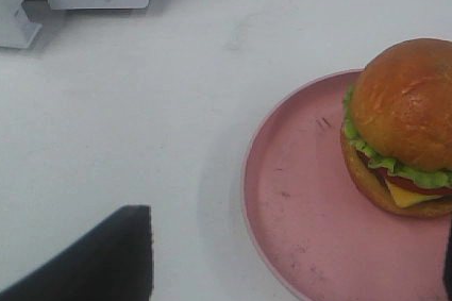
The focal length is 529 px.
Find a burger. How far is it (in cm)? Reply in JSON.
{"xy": [429, 125], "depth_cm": 32.6}
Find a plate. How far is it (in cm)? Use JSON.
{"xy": [299, 221], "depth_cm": 38.1}
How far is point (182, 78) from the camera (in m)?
0.480
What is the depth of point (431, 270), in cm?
35.7
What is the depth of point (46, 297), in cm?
7.9
